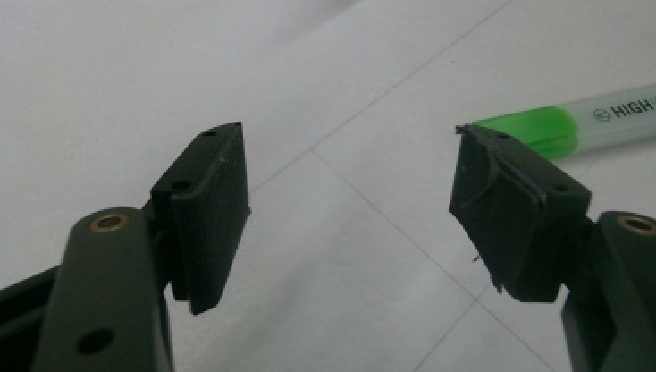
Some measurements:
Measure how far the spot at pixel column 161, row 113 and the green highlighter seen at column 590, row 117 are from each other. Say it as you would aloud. Nineteen centimetres.
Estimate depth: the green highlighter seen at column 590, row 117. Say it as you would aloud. Seventeen centimetres.
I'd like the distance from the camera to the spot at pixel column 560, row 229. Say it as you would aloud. Eight centimetres.
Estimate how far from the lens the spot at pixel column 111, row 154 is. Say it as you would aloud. Seventeen centimetres.
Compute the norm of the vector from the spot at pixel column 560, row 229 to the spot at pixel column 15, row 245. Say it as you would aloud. Eighteen centimetres.
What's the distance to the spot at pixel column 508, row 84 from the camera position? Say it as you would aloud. Twenty centimetres.
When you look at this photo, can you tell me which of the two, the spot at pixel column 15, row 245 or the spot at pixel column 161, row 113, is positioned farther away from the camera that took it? The spot at pixel column 161, row 113.
